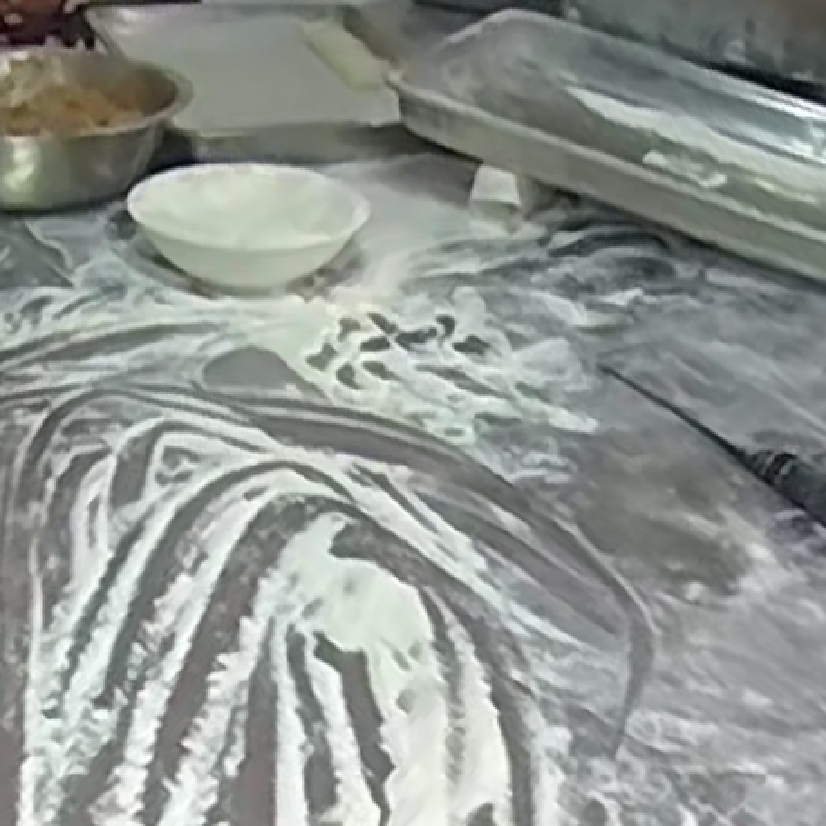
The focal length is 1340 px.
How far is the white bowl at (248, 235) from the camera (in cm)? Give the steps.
Endpoints: (126, 211), (370, 211)
Physical size: about 18.8 cm
Apparent size = 370 - 126 = 244 px
Distance from the camera = focal length * physical size / apparent size = 1340 * 18.8 / 244 = 103.2 cm
